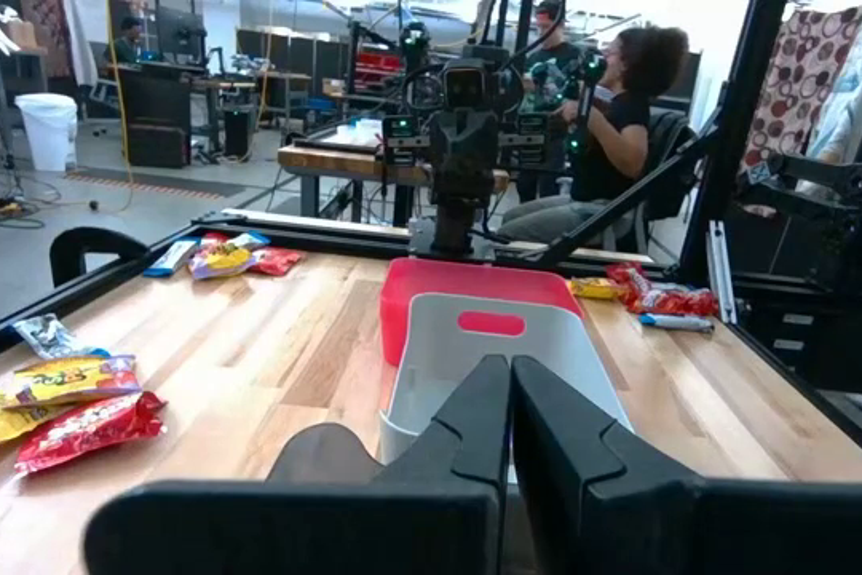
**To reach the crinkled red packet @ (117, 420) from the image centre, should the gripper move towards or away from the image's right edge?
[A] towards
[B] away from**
B

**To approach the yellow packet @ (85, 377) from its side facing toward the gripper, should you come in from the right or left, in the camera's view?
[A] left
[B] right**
B

